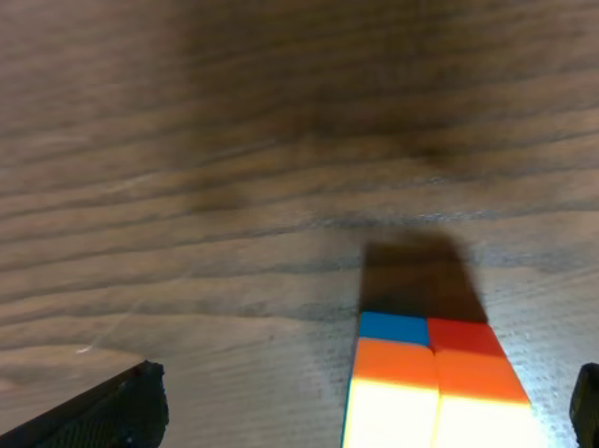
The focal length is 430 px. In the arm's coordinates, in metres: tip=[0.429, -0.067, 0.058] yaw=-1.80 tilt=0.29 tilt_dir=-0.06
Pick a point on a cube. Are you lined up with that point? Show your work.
Cube: at (427, 392)
Spot straight below the gripper: (368, 295)
Error right in the image: about 0.018 m
Error up in the image: about -0.010 m
Image right, in the arm's axes = (cos(yaw), sin(yaw)) = (cos(-1.80), sin(-1.80)) = (-0.227, -0.974)
Image up, in the arm's axes = (-sin(yaw), cos(yaw)) = (0.974, -0.227)
Move = error right * image right + error up * image up = 0.018 * (-0.227, -0.974) + (-0.010) * (0.974, -0.227) = (-0.014, -0.015) m
Goal = tip + move = (0.429, -0.067) + (-0.014, -0.015) = (0.415, -0.082) m
Distance to move = sqrt((-0.014)^2 + (-0.015)^2) = 0.021 m
Lined up (within 0.02 m)? 0.021 >= 0.02, so no
